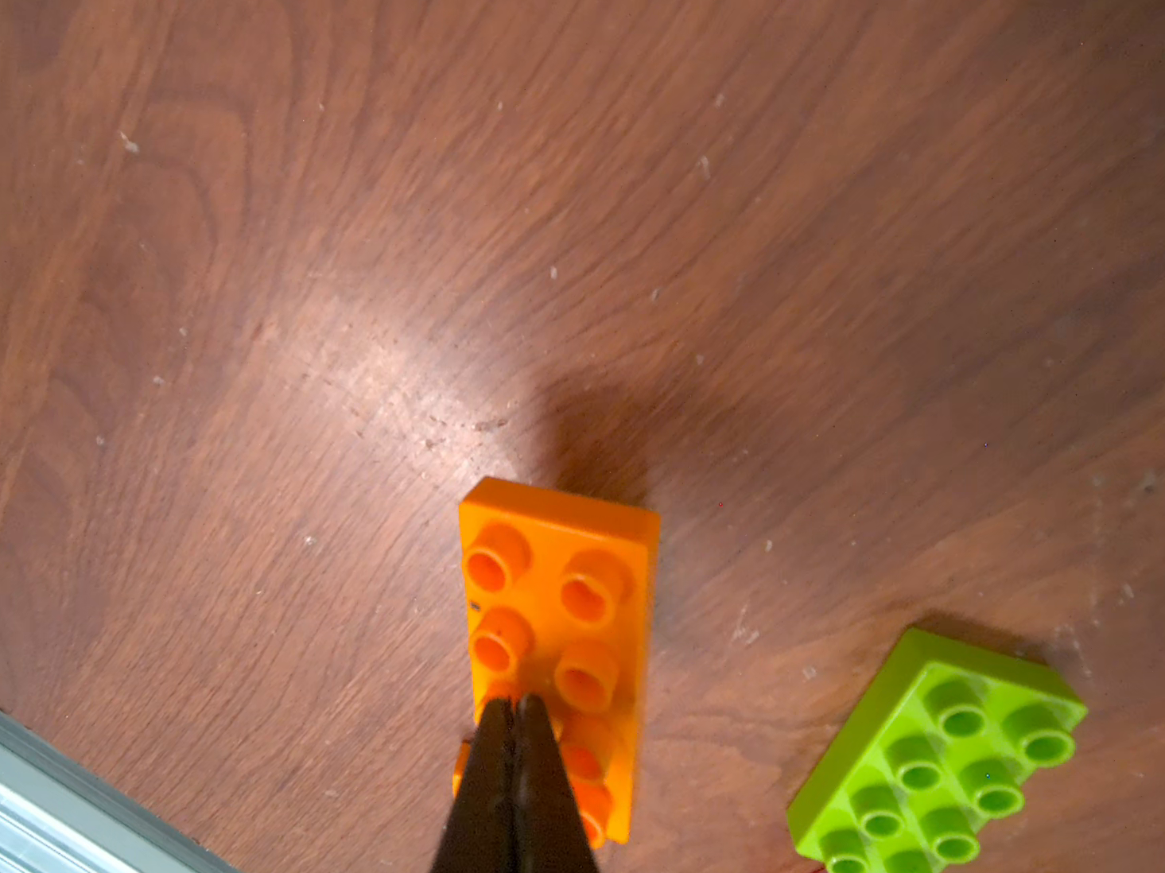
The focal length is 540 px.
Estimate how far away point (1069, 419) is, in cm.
9.5
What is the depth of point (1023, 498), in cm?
10.2
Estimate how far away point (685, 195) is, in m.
0.092
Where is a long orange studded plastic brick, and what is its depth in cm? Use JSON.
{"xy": [557, 586], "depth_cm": 8.5}
